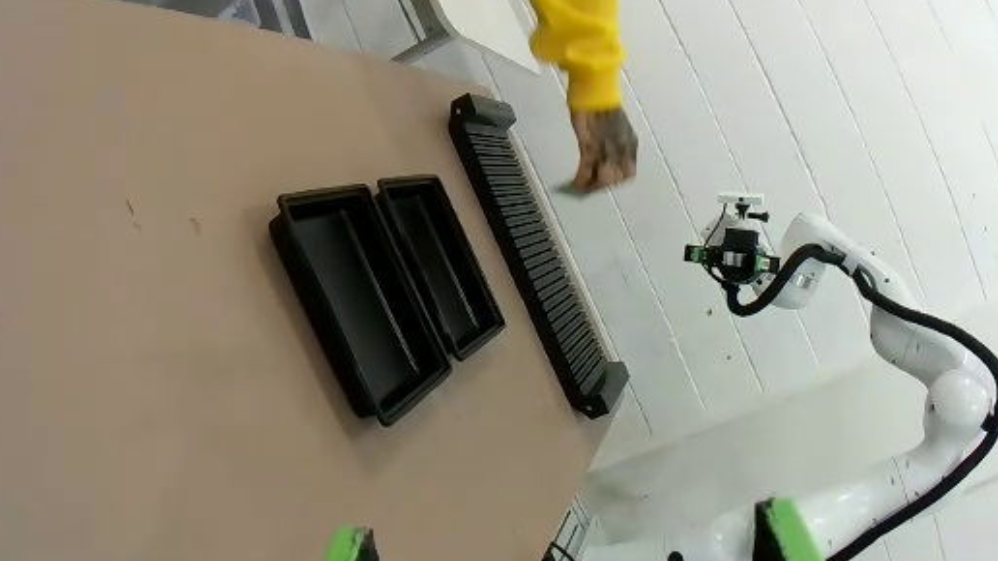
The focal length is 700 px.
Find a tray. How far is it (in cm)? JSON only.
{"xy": [339, 252], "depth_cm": 56.6}
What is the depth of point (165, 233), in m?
0.388
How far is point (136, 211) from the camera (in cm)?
36.9
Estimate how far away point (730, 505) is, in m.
2.160
